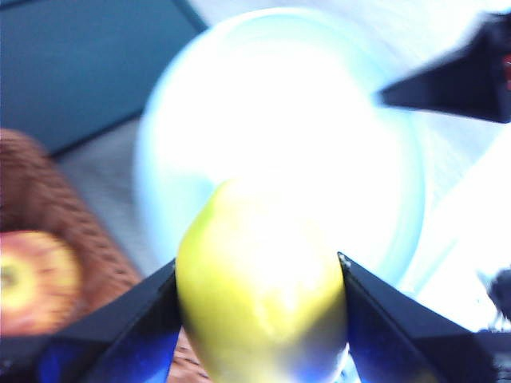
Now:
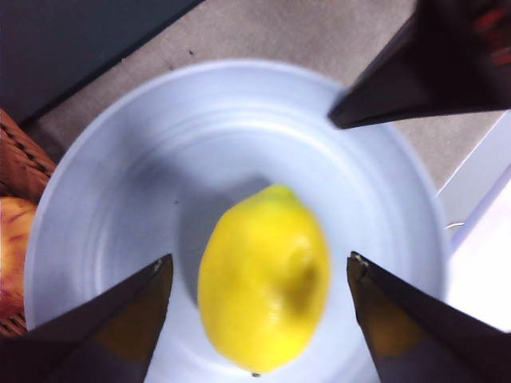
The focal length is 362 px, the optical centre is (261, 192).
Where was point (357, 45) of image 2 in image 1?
hidden
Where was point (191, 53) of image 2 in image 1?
hidden
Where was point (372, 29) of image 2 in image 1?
hidden
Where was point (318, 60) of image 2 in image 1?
hidden
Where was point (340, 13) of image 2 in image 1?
hidden
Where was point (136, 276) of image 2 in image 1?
on the gripper
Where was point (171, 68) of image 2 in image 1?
hidden
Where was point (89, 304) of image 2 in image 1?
on the gripper
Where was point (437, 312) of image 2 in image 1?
on the gripper
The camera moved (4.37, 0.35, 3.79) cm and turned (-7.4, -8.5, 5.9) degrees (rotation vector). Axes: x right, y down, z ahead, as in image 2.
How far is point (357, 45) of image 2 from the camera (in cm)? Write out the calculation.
Same point in image 1: hidden, so can't triangulate
Estimated depth ≈ 37.1 cm
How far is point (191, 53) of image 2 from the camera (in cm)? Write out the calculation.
Same point in image 1: hidden, so can't triangulate
Estimated depth ≈ 33.7 cm
